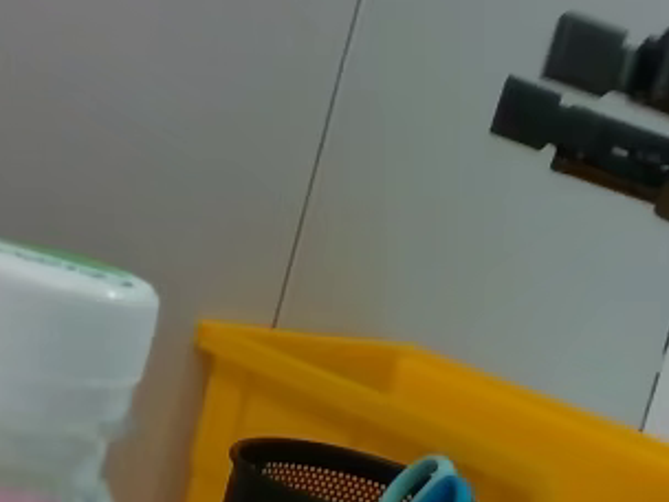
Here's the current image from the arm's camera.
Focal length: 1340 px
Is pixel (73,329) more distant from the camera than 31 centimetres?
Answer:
No
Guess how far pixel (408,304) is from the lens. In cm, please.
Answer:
67.1
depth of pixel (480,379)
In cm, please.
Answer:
62.6
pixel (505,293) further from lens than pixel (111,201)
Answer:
Yes
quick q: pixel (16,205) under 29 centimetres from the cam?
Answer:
No
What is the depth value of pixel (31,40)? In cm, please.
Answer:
46.5
